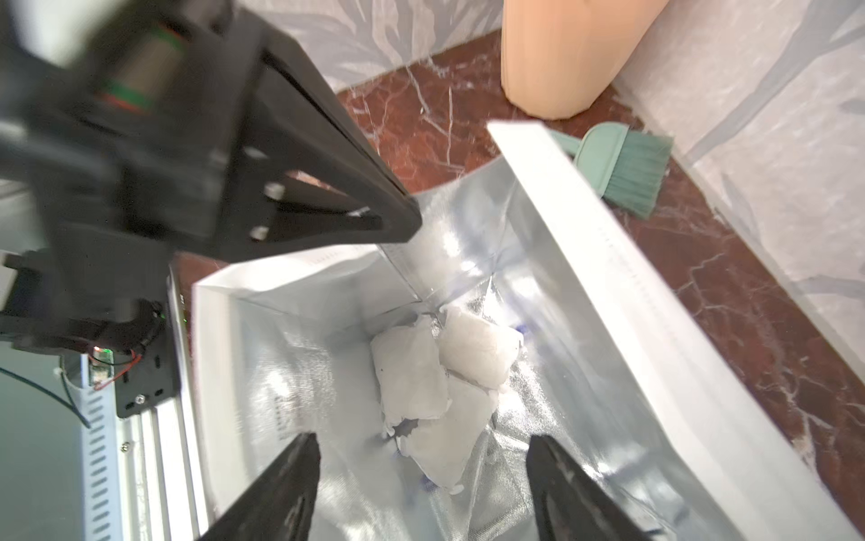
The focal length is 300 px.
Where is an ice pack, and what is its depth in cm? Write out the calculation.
Pixel: (412, 369)
Edges: (377, 382), (442, 365)
Span in the image = sqrt((442 - 377)^2 + (382 - 365)^2) = 67 px
True span: about 7.4 cm
Distance from the camera = focal length * true span / span in the image = 300 * 7.4 / 67 = 33.1 cm
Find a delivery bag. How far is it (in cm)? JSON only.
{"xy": [607, 291], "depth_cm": 10.7}
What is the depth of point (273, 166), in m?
0.088
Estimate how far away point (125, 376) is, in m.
0.372
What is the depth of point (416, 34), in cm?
55.5
